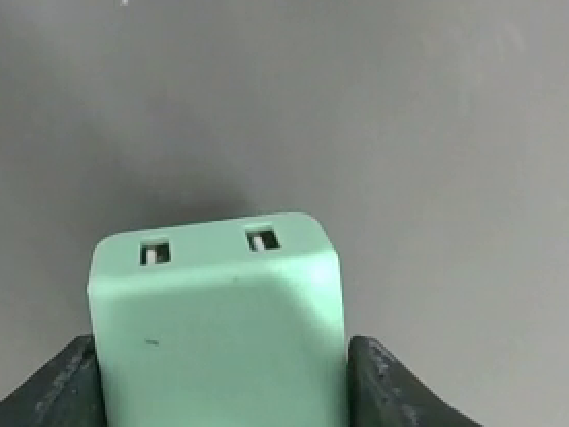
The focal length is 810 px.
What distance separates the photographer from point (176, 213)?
0.546 feet

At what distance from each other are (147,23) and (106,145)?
25mm

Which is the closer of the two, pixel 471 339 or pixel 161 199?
pixel 161 199

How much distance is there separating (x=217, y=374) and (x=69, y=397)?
2.6cm

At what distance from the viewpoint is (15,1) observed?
0.150 m

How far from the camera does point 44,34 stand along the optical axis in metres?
0.152

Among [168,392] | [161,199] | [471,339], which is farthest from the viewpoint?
[471,339]

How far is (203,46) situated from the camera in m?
0.159

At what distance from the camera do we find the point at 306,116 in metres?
0.166

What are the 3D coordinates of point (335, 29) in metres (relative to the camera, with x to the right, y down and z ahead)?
(0.010, -0.036, 0.163)

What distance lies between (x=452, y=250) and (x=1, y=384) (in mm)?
103

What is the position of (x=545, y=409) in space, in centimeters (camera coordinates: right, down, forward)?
(6.3, 4.7, 19.6)

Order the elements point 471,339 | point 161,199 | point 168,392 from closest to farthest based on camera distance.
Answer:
point 168,392
point 161,199
point 471,339

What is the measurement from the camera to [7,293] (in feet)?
0.539

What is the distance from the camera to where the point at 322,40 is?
163 mm

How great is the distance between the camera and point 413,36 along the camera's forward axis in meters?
0.166

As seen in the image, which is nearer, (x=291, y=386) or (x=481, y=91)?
(x=291, y=386)

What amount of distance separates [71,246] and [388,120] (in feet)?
0.232

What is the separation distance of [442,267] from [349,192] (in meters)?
0.028

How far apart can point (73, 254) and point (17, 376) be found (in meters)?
0.031

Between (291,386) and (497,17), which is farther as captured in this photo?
(497,17)

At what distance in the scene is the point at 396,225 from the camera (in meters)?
0.176

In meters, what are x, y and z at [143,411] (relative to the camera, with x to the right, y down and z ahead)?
(-0.023, 0.032, 0.128)
